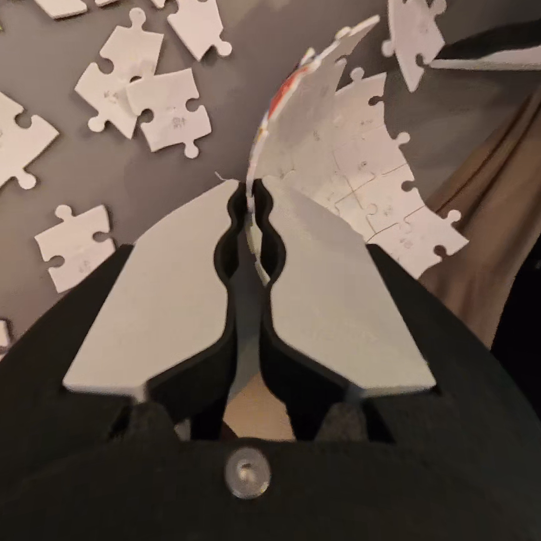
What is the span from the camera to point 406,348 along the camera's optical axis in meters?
0.074

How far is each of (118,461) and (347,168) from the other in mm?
153

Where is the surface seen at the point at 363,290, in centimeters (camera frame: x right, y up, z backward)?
(2.0, -0.3, -8.4)

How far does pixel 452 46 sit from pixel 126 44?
129mm

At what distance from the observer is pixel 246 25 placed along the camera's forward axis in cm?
13.7

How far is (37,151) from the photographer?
12.7 cm

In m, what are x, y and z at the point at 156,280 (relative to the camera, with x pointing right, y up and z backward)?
(-0.026, -0.001, -0.084)

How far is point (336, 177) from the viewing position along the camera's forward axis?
0.174 m

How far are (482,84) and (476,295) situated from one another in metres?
0.165

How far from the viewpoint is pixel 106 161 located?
0.140m

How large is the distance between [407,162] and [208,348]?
156mm

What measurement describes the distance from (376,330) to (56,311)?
0.210 ft

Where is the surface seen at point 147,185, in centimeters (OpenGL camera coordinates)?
(-5.2, 3.7, -15.1)

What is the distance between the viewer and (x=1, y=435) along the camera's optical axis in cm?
5.9

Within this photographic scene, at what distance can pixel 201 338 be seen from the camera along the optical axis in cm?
7.3

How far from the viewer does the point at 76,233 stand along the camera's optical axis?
0.146 m

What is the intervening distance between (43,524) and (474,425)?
0.199 ft

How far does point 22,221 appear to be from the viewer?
13.8cm
